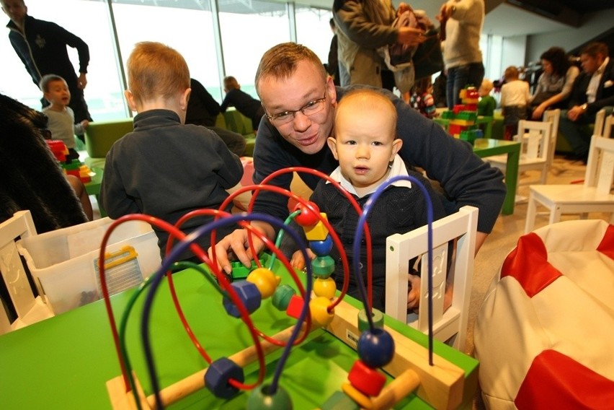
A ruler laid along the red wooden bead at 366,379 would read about 35 mm.
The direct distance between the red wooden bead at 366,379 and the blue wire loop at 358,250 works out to 125 mm.
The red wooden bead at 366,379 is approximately 25 mm in width.
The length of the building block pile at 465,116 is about 227 mm.
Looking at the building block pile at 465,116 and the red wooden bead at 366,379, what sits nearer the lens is the red wooden bead.
